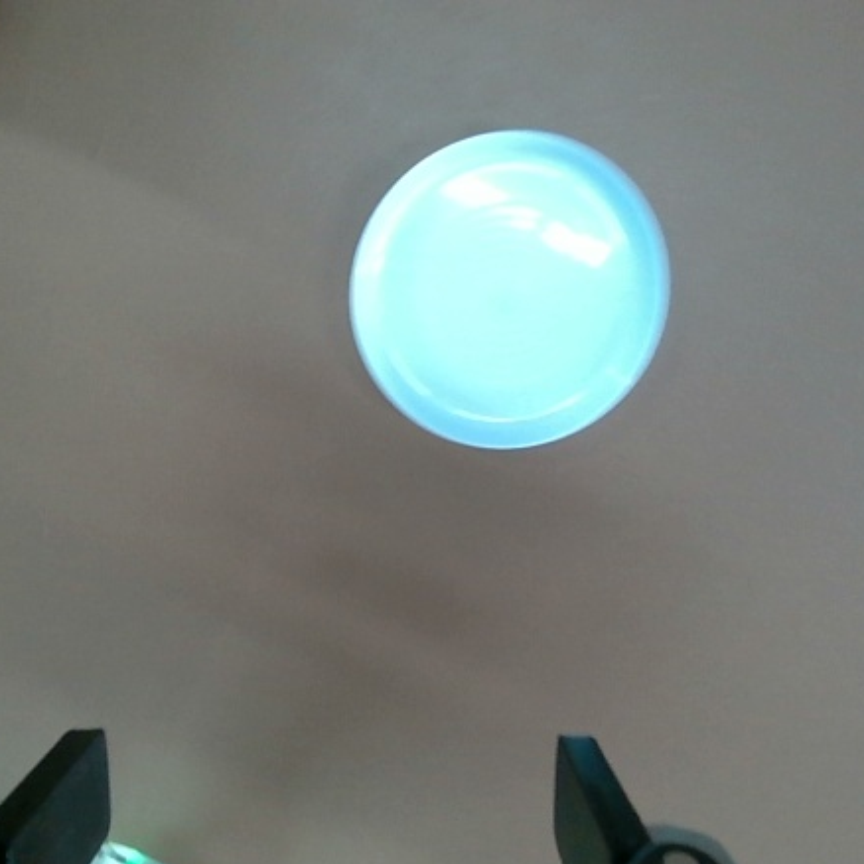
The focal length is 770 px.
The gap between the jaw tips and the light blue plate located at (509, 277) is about thirty-five centimetres.
